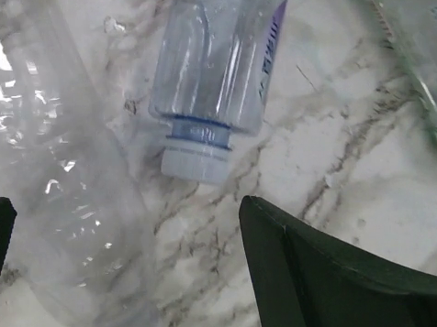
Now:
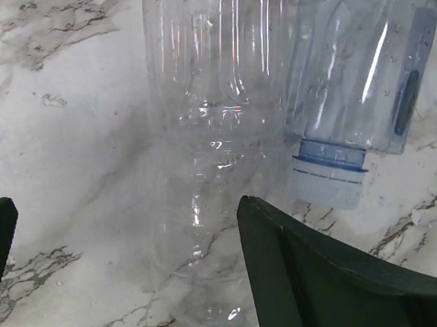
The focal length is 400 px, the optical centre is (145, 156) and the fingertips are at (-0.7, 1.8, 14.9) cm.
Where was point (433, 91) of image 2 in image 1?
[323, 67]
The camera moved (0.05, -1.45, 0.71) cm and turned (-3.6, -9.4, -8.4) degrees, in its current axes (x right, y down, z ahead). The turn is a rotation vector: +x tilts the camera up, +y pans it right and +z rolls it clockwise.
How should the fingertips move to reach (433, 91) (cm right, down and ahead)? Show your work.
In image 1: (323, 67)
Lens distortion: small
Corrected for the turn = (323, 67) rotated by (3.6, 9.4, 8.4) degrees = (427, 66)
Disparity in y = 66 - 91 = -25 px
Pixels from centre = 66 - 156 = -90 px
Depth = (focal length * move down - pixels from centre * move ahead) / disparity = (400 * (-1.45) - (-90) * 0.71) / (-25) = (-580 - (-63.9)) / (-25) = -516.1 / (-25) = 20.6 cm
Right of the camera: about 15.1 cm
Down from the camera: about -3.4 cm
From the fingertips = (right, down, depth) - fingertips = (15.1, -3.4, 20.6) - (-0.7, 1.8, 14.9) = (15.8, -5.2, 5.7) cm
Between the fingers? no
